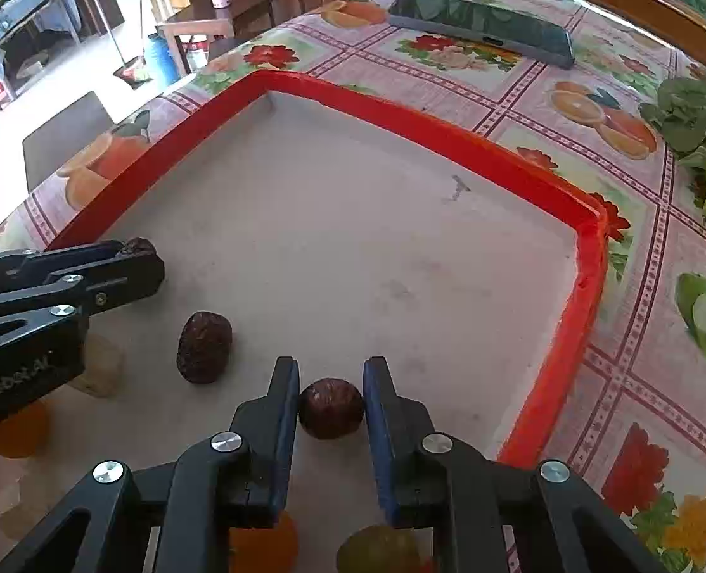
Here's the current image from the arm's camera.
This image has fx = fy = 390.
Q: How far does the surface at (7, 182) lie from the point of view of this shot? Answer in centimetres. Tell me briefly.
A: The surface at (7, 182) sits 141.0 cm from the camera.
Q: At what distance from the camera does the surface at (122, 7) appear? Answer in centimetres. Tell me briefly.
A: The distance between the lens and the surface at (122, 7) is 256.8 cm.
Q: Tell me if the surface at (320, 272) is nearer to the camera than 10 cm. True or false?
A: False.
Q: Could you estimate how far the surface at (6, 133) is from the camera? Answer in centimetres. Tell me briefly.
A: The surface at (6, 133) lies at roughly 171.2 cm from the camera.
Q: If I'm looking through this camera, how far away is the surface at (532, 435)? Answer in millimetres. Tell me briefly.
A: From the lens, the surface at (532, 435) is about 102 mm away.
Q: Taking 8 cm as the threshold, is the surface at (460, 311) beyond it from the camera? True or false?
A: True.
